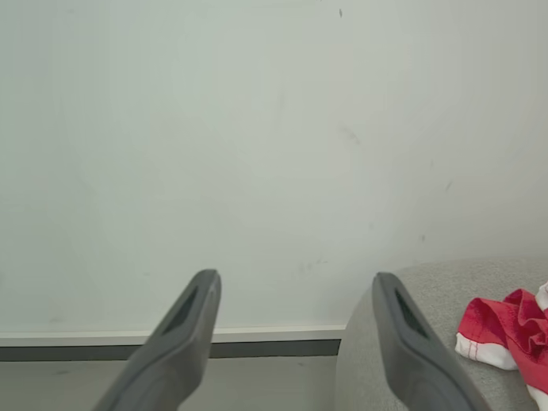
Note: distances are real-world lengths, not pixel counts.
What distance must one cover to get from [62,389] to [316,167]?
62.3 cm

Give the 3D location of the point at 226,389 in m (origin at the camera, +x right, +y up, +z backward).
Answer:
(-0.092, -0.339, -0.684)

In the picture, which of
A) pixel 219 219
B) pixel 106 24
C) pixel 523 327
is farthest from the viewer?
pixel 219 219

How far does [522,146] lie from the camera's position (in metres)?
0.585

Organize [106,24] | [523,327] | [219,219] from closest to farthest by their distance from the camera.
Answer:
[523,327]
[106,24]
[219,219]

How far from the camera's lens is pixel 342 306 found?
2.313 feet

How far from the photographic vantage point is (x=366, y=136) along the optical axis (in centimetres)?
59.4

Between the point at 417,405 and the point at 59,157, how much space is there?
67.5cm

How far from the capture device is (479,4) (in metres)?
0.526

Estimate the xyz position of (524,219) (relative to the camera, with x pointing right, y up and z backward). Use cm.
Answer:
(42.2, -2.1, -62.7)

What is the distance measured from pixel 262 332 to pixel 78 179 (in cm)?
40.9

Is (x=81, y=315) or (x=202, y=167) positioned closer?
(x=202, y=167)

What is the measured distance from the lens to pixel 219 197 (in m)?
0.641

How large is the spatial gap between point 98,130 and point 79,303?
1.089ft

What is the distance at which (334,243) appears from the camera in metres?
0.660

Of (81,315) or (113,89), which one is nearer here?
(113,89)

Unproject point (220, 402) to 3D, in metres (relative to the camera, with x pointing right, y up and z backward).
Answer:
(-0.098, -0.349, -0.654)

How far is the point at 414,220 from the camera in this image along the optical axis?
638 millimetres

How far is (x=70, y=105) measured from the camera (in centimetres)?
60.3

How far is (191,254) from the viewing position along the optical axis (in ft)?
2.230

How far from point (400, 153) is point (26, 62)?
554 millimetres

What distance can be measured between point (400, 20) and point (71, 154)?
20.34 inches
